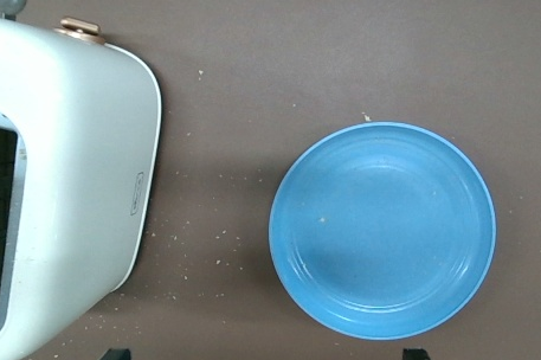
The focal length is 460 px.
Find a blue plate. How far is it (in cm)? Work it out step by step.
Position in the image: (382, 229)
Endpoints: (269, 231), (496, 231)
Size in the image = 496 - 269 = 227 px
Actual size ~ 20.0 cm
Depth = focal length * actual size / size in the image = 460 * 20.0 / 227 = 40.5 cm
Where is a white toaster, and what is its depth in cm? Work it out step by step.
Position in the image: (70, 168)
Endpoints: (38, 29), (38, 348)
Size in the image = 348 - 29 = 319 px
Actual size ~ 20.5 cm
Depth = focal length * actual size / size in the image = 460 * 20.5 / 319 = 29.6 cm
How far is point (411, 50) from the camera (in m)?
0.403
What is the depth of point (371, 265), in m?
0.429
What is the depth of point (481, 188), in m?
0.396
